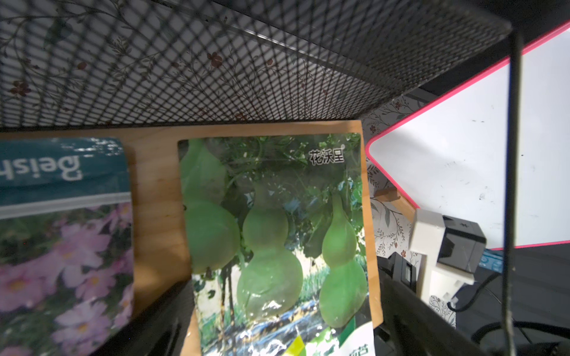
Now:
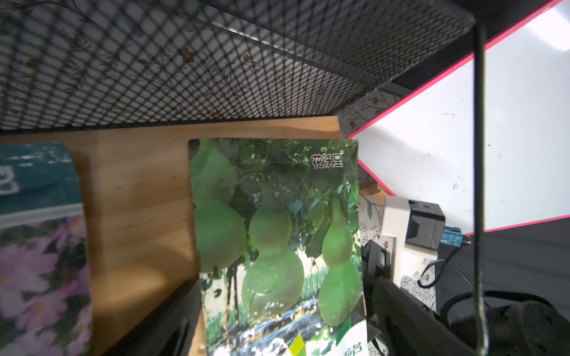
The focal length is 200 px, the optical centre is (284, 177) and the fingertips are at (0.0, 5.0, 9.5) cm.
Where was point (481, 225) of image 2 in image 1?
[511, 239]
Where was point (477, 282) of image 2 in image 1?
[506, 295]
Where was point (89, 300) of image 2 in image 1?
[132, 279]
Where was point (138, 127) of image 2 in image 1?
[168, 126]
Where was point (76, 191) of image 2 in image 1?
[126, 181]
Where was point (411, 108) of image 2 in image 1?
[437, 114]
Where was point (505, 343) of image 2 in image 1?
out of view
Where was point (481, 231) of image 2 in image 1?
[511, 245]
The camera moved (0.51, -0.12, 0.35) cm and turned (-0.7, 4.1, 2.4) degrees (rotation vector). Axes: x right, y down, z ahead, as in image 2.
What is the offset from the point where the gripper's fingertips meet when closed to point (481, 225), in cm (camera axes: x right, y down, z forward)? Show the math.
Match in image 1: (511, 239)
Lens distortion: small
With the camera's turn undone = (511, 239) rotated by (0.7, -4.1, -2.4) degrees = (482, 223)
Shift in y = 223 − 225 = -2 px, too small to triangulate
Depth ≈ 8.9 cm
Right of the camera = (x − centre x) × depth / focal length = (481 − 284) × 8.9 / 200 = 8.8 cm
Down from the camera = (y − centre y) × depth / focal length = (225 − 177) × 8.9 / 200 = 2.1 cm
From the fingertips = (right, down, depth) − fingertips = (8.8, 2.1, 8.9) − (0.0, 5.0, 9.5) = (8.8, -2.9, -0.6) cm
Is that point where the fingertips would close? no
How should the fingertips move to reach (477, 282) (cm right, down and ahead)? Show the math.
Match in image 1: (506, 295)
Lens distortion: small
With the camera's turn undone = (506, 295) rotated by (0.7, -4.1, -2.4) degrees = (479, 275)
Shift in y = 275 − 282 = -7 px, too small to triangulate
Depth ≈ 9.7 cm
Right of the camera ≈ 9.4 cm
Down from the camera ≈ 4.8 cm
From the fingertips = (right, down, depth) − fingertips = (9.4, 4.8, 9.7) − (0.0, 5.0, 9.5) = (9.4, -0.2, 0.2) cm
Is that point where the fingertips would close? no
